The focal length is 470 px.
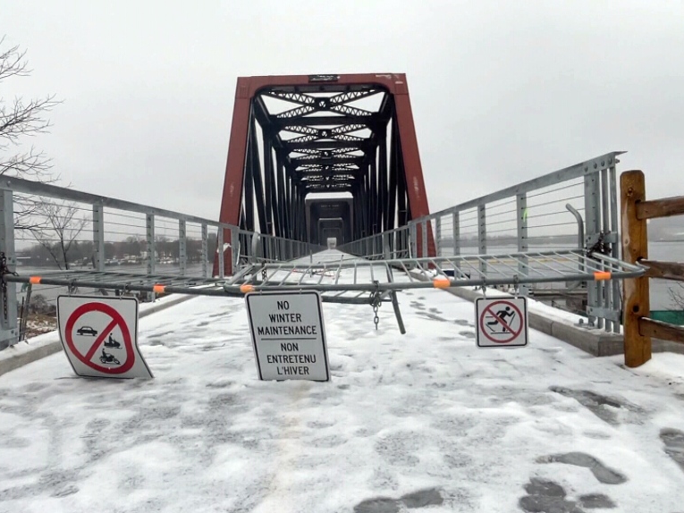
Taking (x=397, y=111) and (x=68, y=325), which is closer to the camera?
(x=68, y=325)

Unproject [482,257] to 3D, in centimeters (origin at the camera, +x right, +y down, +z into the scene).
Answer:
(115, 1, 381)

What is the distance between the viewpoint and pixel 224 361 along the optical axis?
359 centimetres

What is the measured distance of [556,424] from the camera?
88.7 inches

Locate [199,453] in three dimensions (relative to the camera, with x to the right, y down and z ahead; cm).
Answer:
(-62, 86, 204)

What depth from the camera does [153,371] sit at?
334 cm

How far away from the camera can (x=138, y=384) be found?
9.93ft

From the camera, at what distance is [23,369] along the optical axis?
3.41 metres

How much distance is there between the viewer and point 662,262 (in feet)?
9.59

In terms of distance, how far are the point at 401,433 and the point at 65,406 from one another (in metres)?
1.90

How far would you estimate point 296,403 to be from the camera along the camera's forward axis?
263 cm

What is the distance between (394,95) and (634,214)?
16148mm

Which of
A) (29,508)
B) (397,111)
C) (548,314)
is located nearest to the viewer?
(29,508)

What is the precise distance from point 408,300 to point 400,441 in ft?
16.3

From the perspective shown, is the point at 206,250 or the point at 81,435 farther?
the point at 206,250

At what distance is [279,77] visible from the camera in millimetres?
17472

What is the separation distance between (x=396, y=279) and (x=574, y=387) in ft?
28.8

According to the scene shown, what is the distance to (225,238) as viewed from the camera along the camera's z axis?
36.3 ft

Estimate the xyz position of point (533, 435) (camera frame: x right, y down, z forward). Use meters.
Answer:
(0.88, 0.82, 2.14)

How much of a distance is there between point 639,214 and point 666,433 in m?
1.54

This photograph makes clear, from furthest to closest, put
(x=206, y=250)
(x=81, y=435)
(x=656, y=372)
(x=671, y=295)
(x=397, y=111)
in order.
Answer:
(x=397, y=111), (x=671, y=295), (x=206, y=250), (x=656, y=372), (x=81, y=435)

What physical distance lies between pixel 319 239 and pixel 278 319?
71.0 metres

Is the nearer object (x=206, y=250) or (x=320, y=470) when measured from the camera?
(x=320, y=470)
